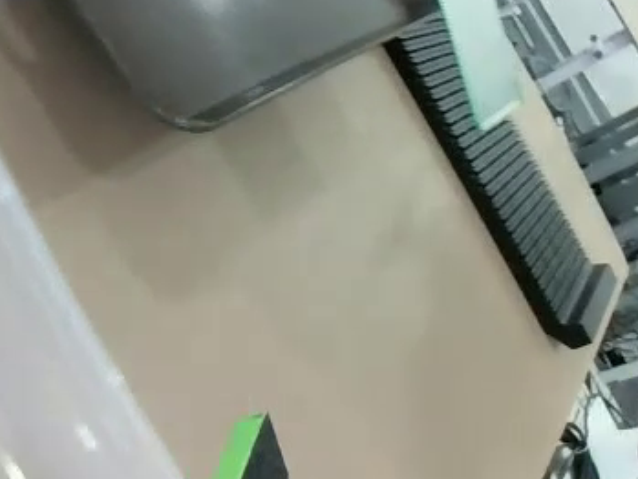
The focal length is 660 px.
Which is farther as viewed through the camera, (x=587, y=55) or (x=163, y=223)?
(x=587, y=55)

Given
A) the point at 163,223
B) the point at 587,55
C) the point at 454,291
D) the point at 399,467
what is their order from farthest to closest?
the point at 587,55, the point at 454,291, the point at 399,467, the point at 163,223

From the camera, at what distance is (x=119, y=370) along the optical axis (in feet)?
1.235

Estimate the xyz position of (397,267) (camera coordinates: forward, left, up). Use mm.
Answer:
(598, -71, -26)

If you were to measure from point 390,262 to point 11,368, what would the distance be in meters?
0.369

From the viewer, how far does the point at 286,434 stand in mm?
443

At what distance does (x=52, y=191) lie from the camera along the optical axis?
0.388 m

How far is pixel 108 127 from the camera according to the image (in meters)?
0.434

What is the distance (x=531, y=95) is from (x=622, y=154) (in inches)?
65.16

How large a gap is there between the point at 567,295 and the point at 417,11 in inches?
15.33

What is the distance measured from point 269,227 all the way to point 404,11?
0.280m

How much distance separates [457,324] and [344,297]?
0.154 meters

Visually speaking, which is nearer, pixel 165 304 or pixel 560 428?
pixel 165 304

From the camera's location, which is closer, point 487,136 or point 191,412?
point 191,412

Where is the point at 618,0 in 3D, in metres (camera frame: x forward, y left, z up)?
(2.104, -1.061, 0.863)

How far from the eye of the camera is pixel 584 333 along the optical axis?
731 millimetres

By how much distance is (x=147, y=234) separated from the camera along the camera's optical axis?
42.6 cm

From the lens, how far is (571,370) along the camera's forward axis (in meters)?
0.760

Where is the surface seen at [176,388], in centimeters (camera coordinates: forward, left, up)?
(39.8, 8.9, -9.2)

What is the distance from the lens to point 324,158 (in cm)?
58.3

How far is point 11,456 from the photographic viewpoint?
309 millimetres

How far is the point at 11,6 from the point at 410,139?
429mm

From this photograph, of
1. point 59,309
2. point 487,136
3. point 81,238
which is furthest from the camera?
point 487,136
